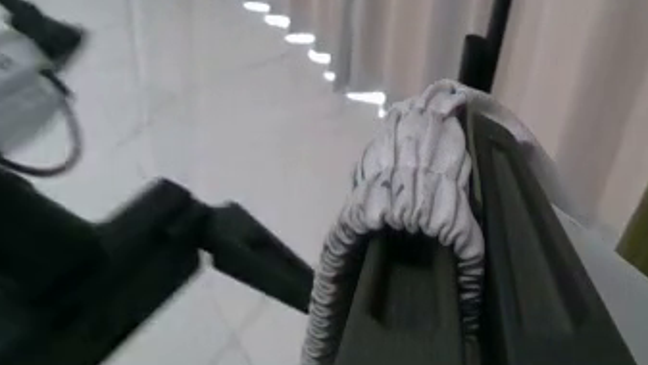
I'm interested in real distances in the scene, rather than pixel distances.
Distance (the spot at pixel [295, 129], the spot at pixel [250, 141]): 0.14m.
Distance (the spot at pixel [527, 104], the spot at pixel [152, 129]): 1.08m.
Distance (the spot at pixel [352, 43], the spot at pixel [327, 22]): 0.24m.
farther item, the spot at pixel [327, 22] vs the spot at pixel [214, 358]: The spot at pixel [327, 22].
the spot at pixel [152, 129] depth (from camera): 1.90m.
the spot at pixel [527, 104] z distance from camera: 1.55m.
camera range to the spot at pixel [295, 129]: 1.87m.
